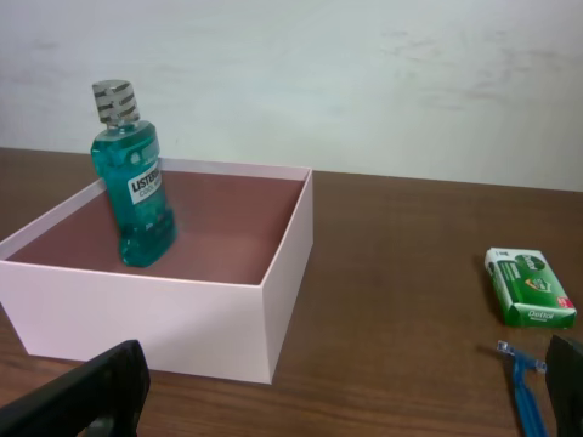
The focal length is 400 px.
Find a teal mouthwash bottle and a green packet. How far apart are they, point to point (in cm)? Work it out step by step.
Teal mouthwash bottle: pixel (125, 146), depth ≈ 34.0 cm
Green packet: pixel (532, 298), depth ≈ 34.0 cm
Difference in the image plane ≈ 37.7 cm
Depth difference = 34.0 - 34.0 = 0.0 cm
Straight-line distance = √(difference in the image plane² + depth difference²) = √(37.7² + 0.0²) = 37.7 cm
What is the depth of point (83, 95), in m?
0.63
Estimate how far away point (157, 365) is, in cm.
28.8
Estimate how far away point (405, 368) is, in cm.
30.3
